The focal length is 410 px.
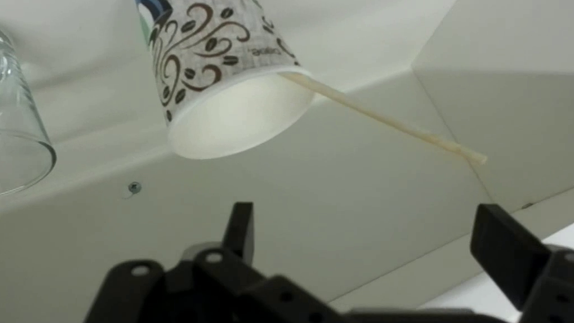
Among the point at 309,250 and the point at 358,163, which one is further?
the point at 358,163

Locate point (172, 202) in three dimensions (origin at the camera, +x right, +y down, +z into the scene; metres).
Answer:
(-0.126, 0.045, 0.447)

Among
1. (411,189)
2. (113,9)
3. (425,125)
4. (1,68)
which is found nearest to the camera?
(1,68)

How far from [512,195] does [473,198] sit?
4.4 cm

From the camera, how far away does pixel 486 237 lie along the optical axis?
15.0 cm

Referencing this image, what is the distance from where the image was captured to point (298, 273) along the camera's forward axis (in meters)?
0.439

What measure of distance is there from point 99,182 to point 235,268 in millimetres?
384

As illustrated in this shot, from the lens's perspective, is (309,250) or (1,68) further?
(309,250)

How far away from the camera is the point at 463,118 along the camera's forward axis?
1.660 feet

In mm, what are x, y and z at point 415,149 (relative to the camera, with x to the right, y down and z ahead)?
(162, -15, 518)

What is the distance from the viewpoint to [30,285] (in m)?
0.395

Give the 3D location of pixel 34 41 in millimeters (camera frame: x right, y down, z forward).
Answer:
(-162, -77, 264)

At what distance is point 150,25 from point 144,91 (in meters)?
0.151

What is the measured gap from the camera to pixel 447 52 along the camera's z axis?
0.495 metres

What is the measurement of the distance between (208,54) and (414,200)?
364 mm

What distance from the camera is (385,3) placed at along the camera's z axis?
0.408m

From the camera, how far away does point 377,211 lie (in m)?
0.479

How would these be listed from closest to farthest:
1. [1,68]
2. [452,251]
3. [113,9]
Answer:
[1,68] < [113,9] < [452,251]

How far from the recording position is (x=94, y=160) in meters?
0.423

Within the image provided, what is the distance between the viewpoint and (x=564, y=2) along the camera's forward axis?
35.3 centimetres

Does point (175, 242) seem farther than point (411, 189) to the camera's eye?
No

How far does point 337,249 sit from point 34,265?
312mm

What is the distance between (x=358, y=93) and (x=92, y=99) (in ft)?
1.065
